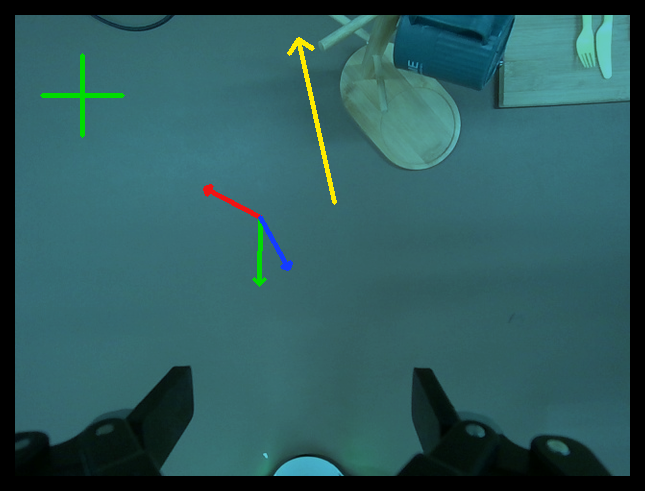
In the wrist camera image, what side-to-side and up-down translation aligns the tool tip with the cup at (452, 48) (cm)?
The gripper is lined up with the cup at (452, 48) once it moves 13.1 centimeters right and 23.7 centimeters up.
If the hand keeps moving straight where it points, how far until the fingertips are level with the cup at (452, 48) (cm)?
The cup at (452, 48) lies ahead of the gripper tips, along the gripper axis, by 21.1 centimeters.
